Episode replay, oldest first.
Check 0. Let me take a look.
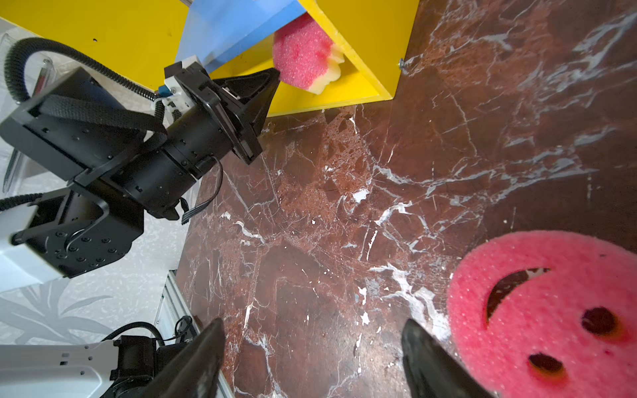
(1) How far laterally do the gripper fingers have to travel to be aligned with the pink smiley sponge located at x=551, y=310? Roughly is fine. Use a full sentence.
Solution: Lining my fingers up with the pink smiley sponge located at x=551, y=310 takes a sideways move of 0.13 m to the right.
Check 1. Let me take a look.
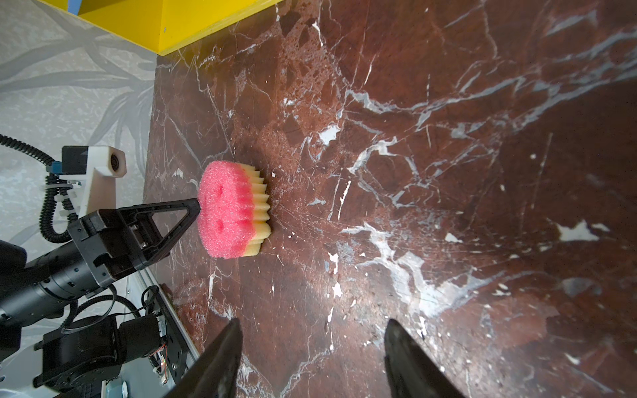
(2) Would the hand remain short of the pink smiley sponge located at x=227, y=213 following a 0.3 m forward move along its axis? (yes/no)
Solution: No
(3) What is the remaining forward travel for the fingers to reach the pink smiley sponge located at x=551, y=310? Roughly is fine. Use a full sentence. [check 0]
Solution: Counting only the direction the gripper points, the pink smiley sponge located at x=551, y=310 is ahead of the jaw tips by 0.02 m.
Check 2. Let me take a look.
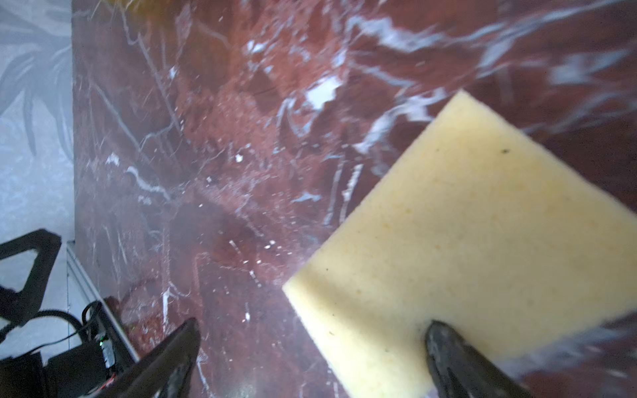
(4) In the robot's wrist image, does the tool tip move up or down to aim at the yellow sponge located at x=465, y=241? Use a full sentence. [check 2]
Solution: In the wrist camera frame, the gripper points at the yellow sponge located at x=465, y=241 by going up.
